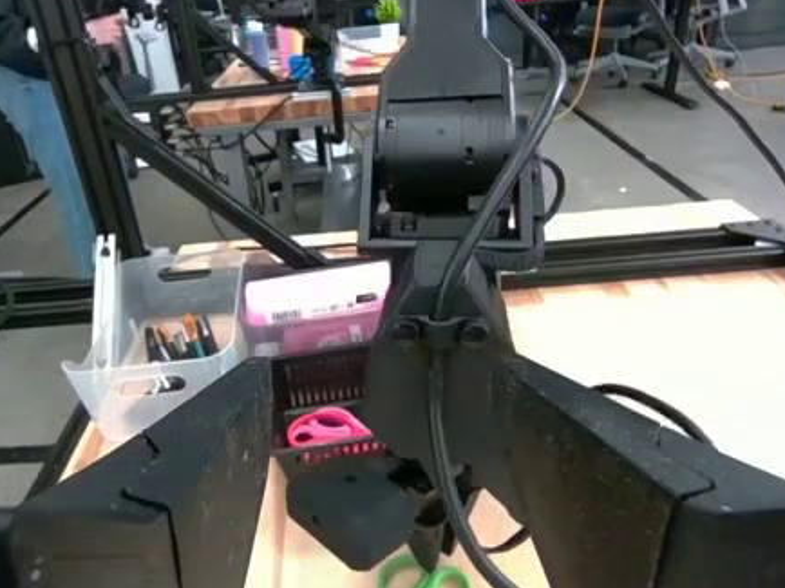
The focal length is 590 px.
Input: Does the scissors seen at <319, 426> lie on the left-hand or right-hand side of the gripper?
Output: left
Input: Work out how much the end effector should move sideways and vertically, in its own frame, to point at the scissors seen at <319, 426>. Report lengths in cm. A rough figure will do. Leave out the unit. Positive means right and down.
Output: (-3, 22)
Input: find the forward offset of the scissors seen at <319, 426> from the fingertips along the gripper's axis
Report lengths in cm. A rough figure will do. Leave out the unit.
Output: 31
